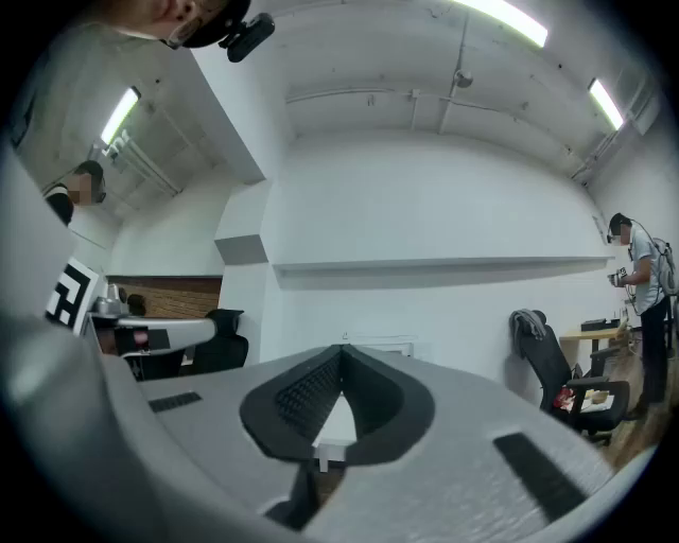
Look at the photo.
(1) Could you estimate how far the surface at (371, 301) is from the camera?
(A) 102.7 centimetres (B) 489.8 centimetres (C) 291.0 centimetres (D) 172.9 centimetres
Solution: (A)
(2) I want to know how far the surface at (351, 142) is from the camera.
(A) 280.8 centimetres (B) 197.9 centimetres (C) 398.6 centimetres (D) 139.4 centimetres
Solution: (D)
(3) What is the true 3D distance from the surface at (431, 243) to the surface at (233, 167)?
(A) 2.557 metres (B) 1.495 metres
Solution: (B)
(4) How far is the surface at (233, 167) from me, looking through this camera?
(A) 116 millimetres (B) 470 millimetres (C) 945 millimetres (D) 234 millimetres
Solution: (C)
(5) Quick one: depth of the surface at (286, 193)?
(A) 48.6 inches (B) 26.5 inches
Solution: (A)
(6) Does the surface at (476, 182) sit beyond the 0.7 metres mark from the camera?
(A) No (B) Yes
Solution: (B)
